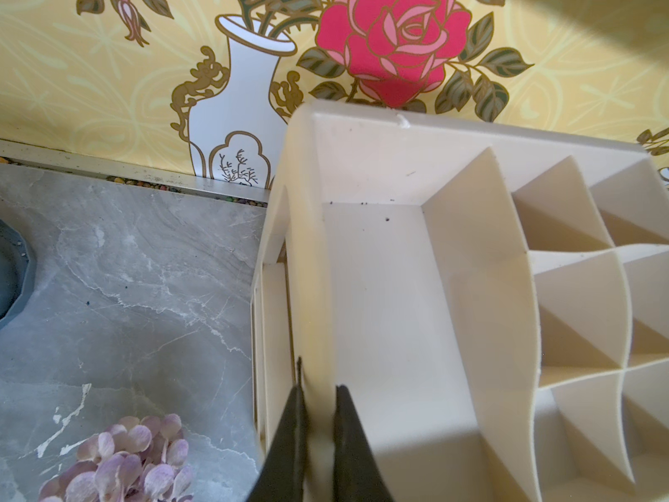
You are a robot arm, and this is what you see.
<question>From the camera, how far is the surface at (364, 472), in centimetres?</question>
<answer>6.4</answer>
<question>If I'm looking through this camera, how far away is the surface at (340, 409), in centimetres?</question>
<answer>8.2</answer>
<question>How far from the camera would you say the surface at (267, 125) is, in centimetres?</question>
<answer>30.7</answer>
<question>Find the depth of the surface at (527, 43). Give it in centimetres.</question>
<answer>24.2</answer>
<question>Please report the distance between the lens and the surface at (166, 442). Give it in centimetres.</question>
<answer>20.2</answer>
<question>Estimate how far from the lens the surface at (421, 265) is. Give it in centimetres.</question>
<answer>20.9</answer>
<question>How far off is the surface at (340, 409) from the surface at (527, 43), in centimetres?</question>
<answer>30.3</answer>
<question>Depth reading at the surface at (589, 245), in centimetres?</question>
<answer>17.5</answer>
